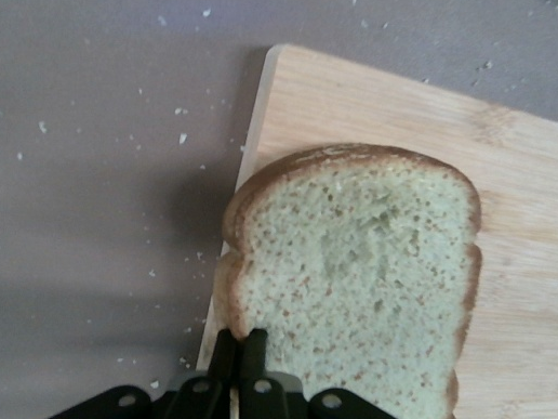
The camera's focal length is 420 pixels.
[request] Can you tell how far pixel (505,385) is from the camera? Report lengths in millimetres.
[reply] 230
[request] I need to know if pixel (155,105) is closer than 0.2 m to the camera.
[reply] Yes.
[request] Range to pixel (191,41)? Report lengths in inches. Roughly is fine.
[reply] 6
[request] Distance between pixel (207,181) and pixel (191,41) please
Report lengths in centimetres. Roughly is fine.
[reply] 5
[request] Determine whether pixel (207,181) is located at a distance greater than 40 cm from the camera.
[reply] No.
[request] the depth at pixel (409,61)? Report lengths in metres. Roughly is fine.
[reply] 0.17
